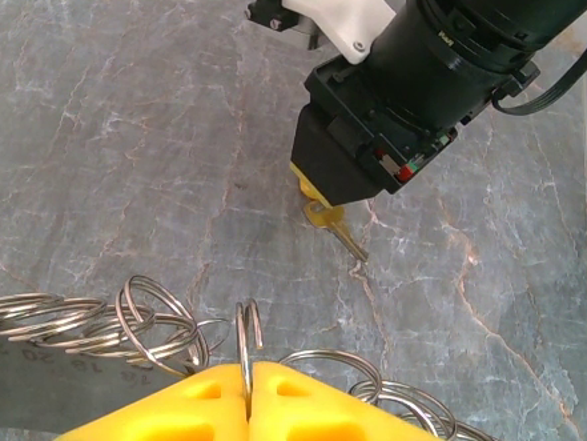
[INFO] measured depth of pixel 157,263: 290 millimeters.
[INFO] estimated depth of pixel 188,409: 74 millimeters.
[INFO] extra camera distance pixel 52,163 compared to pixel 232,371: 228 millimeters.
